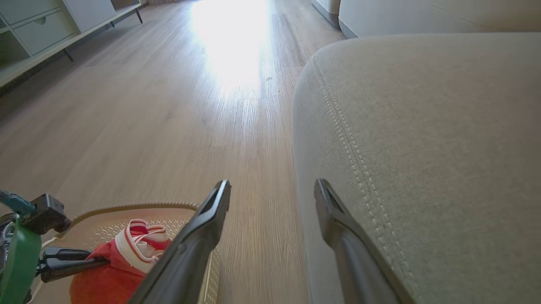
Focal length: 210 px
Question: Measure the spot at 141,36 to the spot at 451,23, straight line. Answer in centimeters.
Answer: About 200.4 cm apart.

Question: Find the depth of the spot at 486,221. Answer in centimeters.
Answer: Depth: 12.1 cm.

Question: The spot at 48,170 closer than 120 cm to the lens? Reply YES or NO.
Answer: YES.

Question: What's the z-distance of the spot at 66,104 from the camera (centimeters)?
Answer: 97.2 cm or so.

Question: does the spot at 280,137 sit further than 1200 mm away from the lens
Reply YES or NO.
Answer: NO.

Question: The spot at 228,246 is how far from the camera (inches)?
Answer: I'd say 18.3 in.

